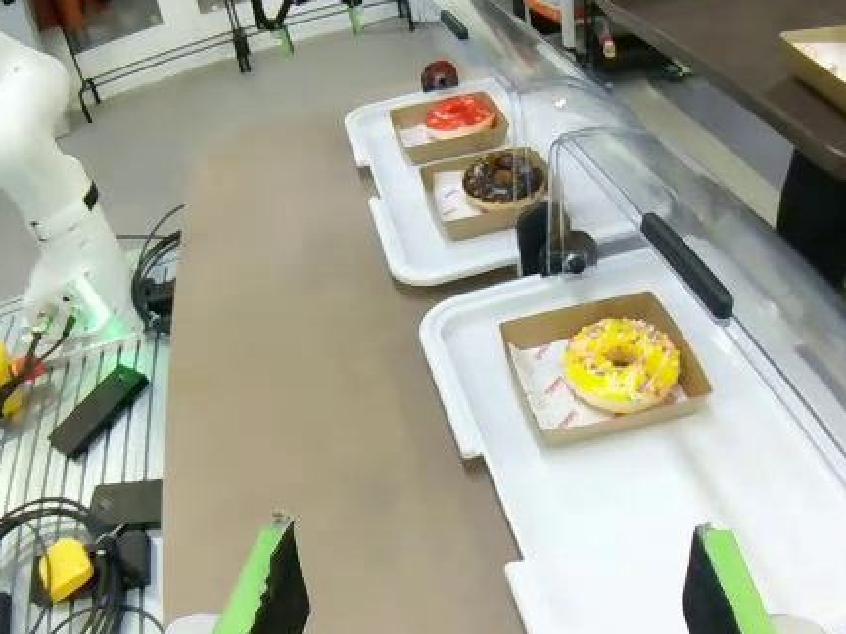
How wide is the yellow donut from the gripper's point of view? Use millimetres. roughly 92mm
What's the depth to the yellow donut? Use millimetres. roughly 569mm
